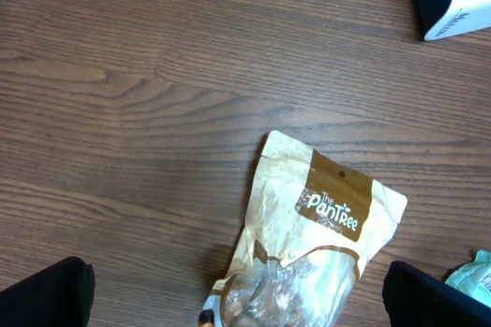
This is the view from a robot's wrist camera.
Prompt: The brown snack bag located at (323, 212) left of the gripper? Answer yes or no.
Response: No

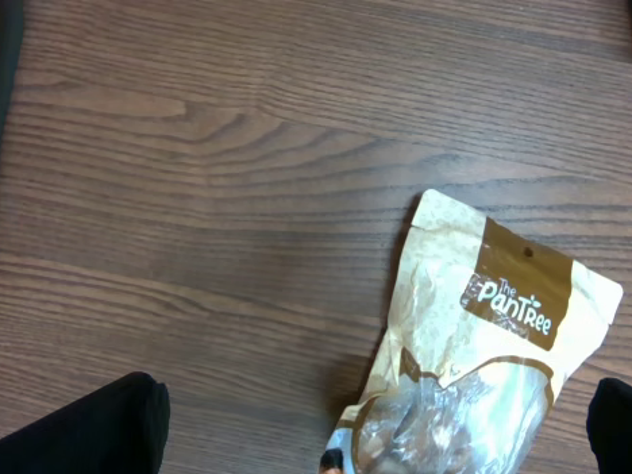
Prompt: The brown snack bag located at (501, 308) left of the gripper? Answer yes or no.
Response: No

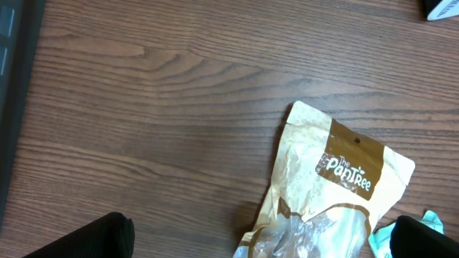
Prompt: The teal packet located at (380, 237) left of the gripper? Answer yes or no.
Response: No

